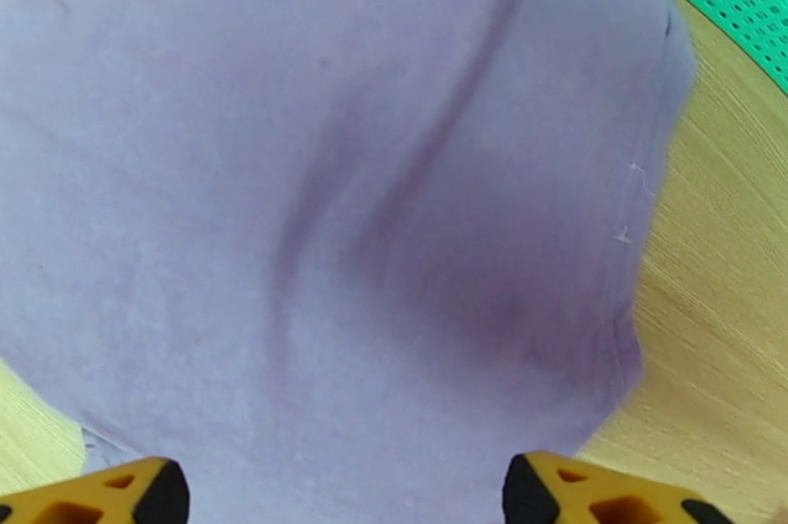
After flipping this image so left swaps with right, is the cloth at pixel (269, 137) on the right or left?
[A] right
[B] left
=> A
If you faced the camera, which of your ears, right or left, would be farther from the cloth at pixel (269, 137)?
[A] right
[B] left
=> B
